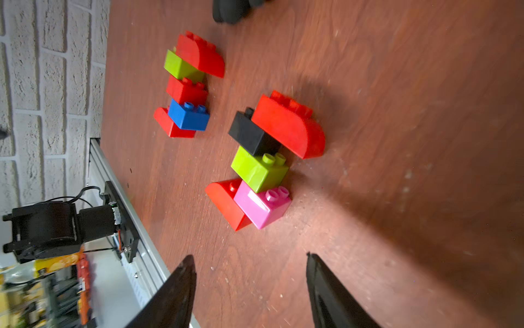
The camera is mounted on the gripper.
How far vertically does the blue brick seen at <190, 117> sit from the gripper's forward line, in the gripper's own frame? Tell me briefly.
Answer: Jog 0.039 metres up.
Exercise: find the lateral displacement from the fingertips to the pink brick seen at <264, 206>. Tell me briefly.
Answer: 0.007 metres right, roughly.
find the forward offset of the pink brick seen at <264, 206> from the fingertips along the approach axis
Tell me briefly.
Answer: I'd say 0.040 metres.
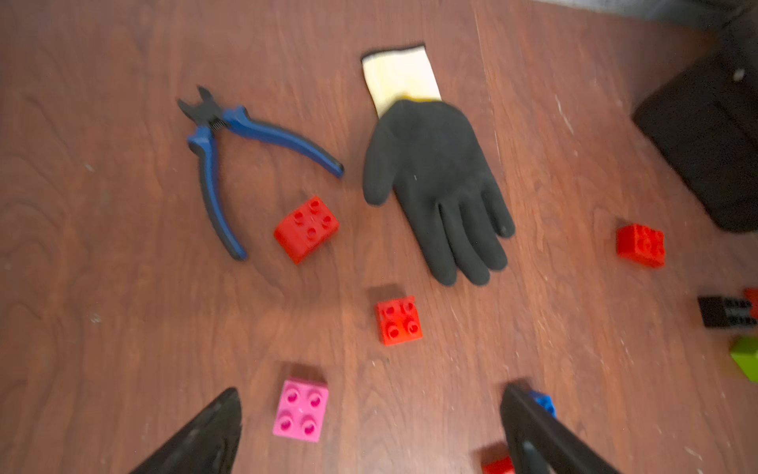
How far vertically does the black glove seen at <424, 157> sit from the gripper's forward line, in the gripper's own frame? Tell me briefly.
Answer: Jog 0.042 metres up.
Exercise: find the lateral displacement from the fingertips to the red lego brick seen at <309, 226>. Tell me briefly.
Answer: 0.053 metres left, roughly.
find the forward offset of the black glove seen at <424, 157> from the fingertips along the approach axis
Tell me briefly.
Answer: I'd say 0.193 metres.
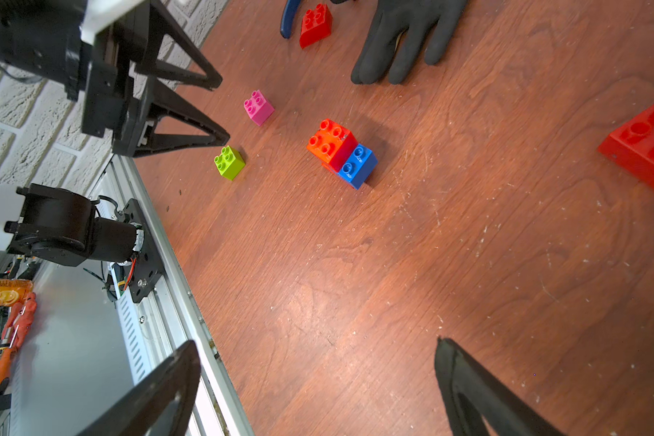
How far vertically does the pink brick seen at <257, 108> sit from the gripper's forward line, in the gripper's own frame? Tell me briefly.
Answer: Jog 0.059 metres up.
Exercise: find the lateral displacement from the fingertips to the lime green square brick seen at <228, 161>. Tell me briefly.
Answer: 0.126 metres left, roughly.
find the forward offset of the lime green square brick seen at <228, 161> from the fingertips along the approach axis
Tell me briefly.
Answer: I'd say 0.263 metres.
